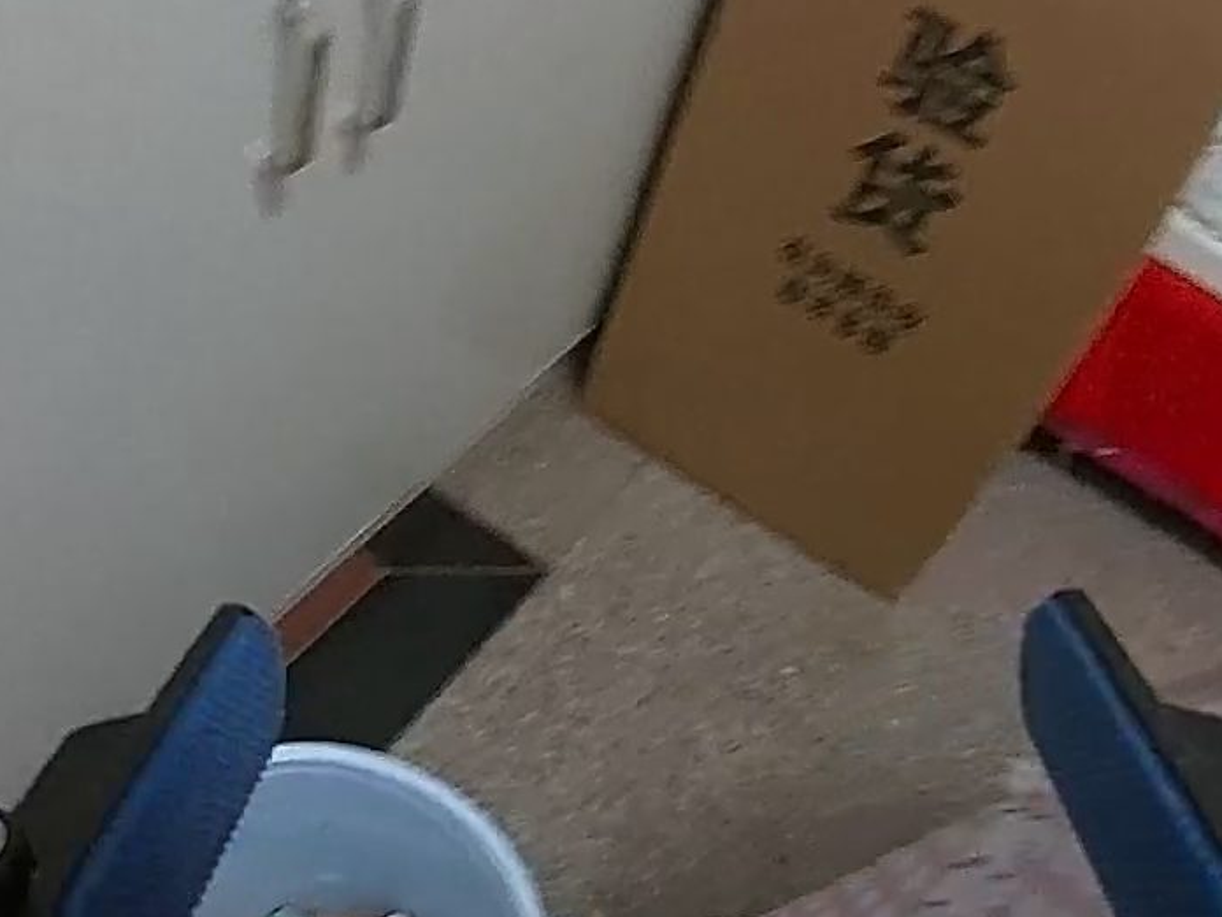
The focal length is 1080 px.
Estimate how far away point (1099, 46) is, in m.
0.813
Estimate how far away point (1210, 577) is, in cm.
135.4
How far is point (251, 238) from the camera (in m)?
0.569
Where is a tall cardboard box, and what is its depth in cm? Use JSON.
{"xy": [992, 11], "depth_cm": 84.2}
